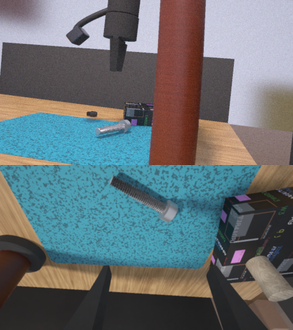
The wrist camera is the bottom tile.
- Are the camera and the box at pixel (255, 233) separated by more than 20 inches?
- nope
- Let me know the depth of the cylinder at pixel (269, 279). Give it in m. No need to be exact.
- 0.21 meters
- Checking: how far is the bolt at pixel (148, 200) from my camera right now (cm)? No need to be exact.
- 19 centimeters
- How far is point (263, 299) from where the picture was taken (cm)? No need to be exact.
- 192 centimeters
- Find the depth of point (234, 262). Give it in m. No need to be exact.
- 0.25 meters
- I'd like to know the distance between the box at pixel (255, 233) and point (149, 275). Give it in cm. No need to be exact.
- 23 centimeters
